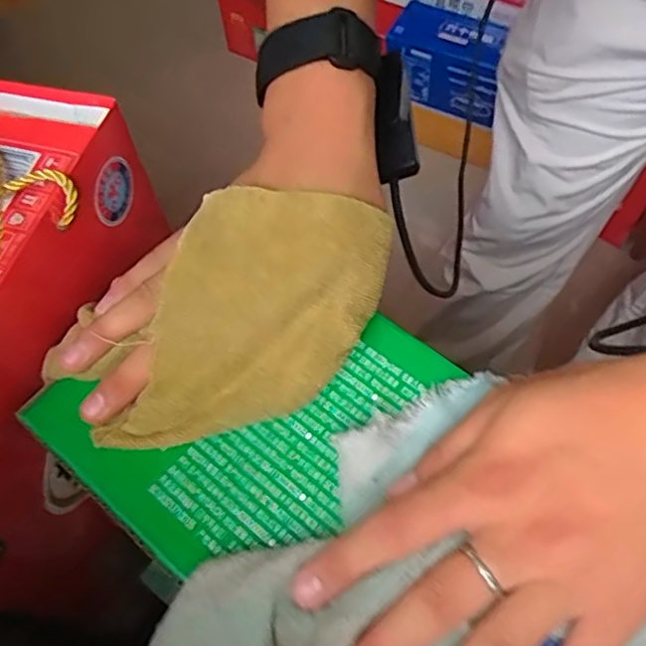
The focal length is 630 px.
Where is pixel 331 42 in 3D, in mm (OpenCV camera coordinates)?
(4, -128, 286)

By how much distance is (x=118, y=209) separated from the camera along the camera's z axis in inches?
14.12

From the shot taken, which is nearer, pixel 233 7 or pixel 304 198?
pixel 304 198

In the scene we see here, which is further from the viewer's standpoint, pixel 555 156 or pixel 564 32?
pixel 555 156

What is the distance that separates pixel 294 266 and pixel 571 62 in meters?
0.37

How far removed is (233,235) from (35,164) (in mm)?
128

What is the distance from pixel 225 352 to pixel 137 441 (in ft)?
0.18

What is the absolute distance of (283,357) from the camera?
11.12 inches

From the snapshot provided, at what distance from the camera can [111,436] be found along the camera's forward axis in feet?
0.91

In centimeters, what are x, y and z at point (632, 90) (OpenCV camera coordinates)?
(25.8, -19.4, 52.2)

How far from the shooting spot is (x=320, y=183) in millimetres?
279

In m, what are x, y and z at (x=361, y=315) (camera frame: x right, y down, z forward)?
(0.017, -0.003, 0.286)

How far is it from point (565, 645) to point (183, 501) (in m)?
0.16

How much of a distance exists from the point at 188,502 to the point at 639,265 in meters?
1.20

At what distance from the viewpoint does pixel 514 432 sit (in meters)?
0.24

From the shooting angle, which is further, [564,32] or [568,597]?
[564,32]

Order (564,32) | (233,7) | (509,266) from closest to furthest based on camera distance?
1. (564,32)
2. (509,266)
3. (233,7)

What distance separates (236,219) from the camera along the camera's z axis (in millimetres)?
291

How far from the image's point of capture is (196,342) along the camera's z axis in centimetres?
27.6

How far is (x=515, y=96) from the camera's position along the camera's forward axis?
583mm

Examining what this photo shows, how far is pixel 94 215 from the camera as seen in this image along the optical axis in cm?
33.8

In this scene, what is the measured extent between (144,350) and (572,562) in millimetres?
191

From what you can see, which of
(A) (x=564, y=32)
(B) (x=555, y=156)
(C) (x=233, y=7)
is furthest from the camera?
(C) (x=233, y=7)
